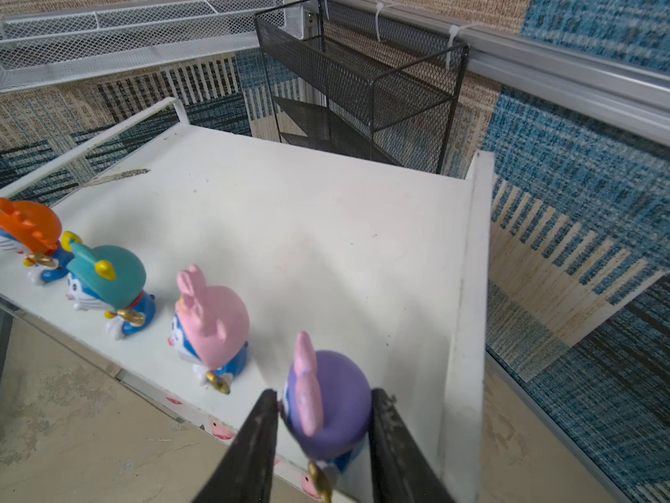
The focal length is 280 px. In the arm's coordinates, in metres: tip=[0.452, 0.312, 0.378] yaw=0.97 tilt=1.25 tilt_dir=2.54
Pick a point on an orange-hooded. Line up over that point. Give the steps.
Orange-hooded: pixel (19, 229)
Spot straight below the gripper: (320, 409)
Offset right in the picture ≈ -0.149 m
Offset up in the picture ≈ 0.076 m
Picture right, in the arm's axes = (cos(yaw), sin(yaw)) = (cos(0.97), sin(0.97)) = (0.565, 0.825)
Picture up, in the arm's axes = (-sin(yaw), cos(yaw)) = (-0.825, 0.565)
Move = offset right · picture right + offset up · picture up = -0.149 · (0.565, 0.825) + 0.076 · (-0.825, 0.565) = (-0.147, -0.080) m
Target = tip + move = (0.452, 0.312) + (-0.147, -0.080) = (0.305, 0.232) m
Distance to move = √((-0.147)² + (-0.080)²) = 0.167 m
Already lined up (within 0.02 m)? 0.167 ≥ 0.02, so no
